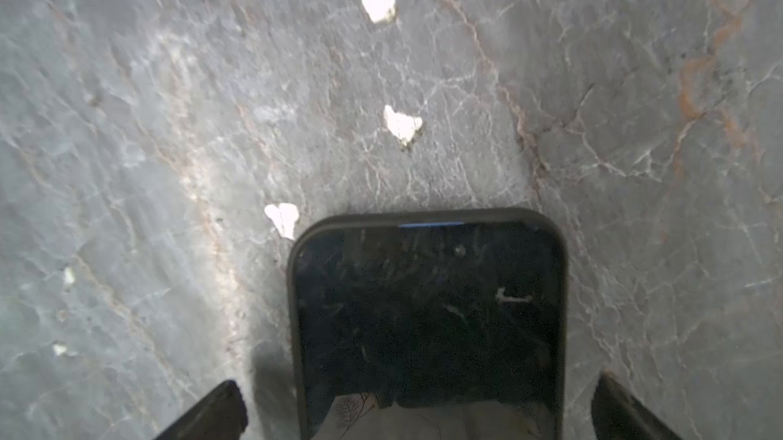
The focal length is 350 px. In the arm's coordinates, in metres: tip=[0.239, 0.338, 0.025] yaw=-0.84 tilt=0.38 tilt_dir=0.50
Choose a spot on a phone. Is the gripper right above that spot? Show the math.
Phone: at (427, 301)
Where the gripper would land: (410, 397)
Error right in the image ≈ 0.005 m
Error up in the image ≈ 0.026 m
Image right, in the arm's axes = (cos(yaw), sin(yaw)) = (cos(-0.84), sin(-0.84)) = (0.667, -0.745)
Image up, in the arm's axes = (-sin(yaw), cos(yaw)) = (0.745, 0.667)
Move = error right × image right + error up × image up = 0.005 × (0.667, -0.745) + 0.026 × (0.745, 0.667) = (0.023, 0.014) m
Goal = tip + move = (0.239, 0.338) + (0.023, 0.014) = (0.262, 0.352) m
Length of the move = √(0.023² + 0.014²) = 0.027 m
Lined up (within 0.02 m)? 0.027 ≥ 0.02, so no
